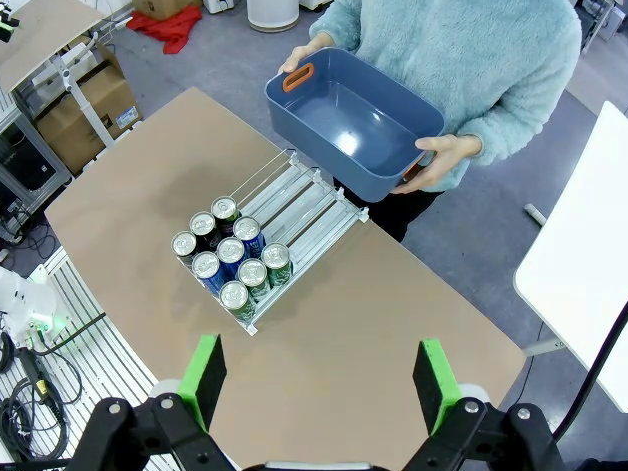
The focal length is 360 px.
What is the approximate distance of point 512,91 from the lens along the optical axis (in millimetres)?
577

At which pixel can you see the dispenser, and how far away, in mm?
(309, 202), 846 mm

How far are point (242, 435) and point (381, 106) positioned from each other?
0.713 m

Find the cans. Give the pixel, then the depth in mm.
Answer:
(231, 259), 643 mm

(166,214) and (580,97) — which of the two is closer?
(166,214)

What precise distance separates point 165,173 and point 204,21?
2.325 meters

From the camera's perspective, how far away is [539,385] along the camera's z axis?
1.510 meters

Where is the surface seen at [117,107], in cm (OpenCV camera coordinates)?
(-114.8, -75.9, 180.4)

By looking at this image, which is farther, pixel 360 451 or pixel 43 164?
pixel 43 164

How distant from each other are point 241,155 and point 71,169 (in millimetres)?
1596

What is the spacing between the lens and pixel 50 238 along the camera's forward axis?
1.716 m

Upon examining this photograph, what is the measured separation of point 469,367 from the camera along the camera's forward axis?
0.701 meters

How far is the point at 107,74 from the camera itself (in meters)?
1.731

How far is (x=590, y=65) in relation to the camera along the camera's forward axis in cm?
253.6

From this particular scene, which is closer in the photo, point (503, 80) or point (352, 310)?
point (503, 80)

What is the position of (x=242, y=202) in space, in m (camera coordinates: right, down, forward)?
(-0.170, -0.079, 0.846)

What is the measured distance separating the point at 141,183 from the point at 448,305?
2.673ft

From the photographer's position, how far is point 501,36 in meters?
0.477

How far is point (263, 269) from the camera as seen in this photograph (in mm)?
636
